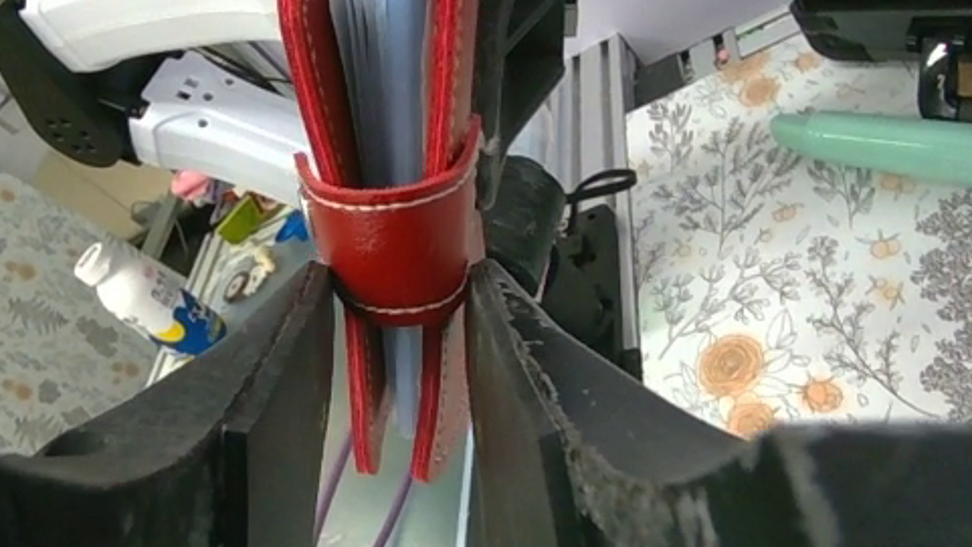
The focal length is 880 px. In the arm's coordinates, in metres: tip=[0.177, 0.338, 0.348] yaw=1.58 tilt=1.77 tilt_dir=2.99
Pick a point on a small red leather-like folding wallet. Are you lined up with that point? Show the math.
Small red leather-like folding wallet: at (397, 235)
Going straight down, the gripper lands: below the image
Offset right in the image ≈ 0.011 m
Offset up in the image ≈ -0.010 m (measured in the arm's xy plane; from this camera angle, the point appears above the landing spot)
Image right, in the arm's axes = (cos(yaw), sin(yaw)) = (cos(1.58), sin(1.58)) = (-0.009, 1.000)
Image up, in the arm's axes = (-sin(yaw), cos(yaw)) = (-1.000, -0.009)
Move = offset right × image right + offset up × image up = 0.011 × (-0.009, 1.000) + (-0.010) × (-1.000, -0.009) = (0.010, 0.011) m
New position = tip + move = (0.177, 0.338) + (0.010, 0.011) = (0.187, 0.349) m
Distance to move = √(0.010² + 0.011²) = 0.015 m
Lined up (within 0.02 m)? 0.015 < 0.02, so yes
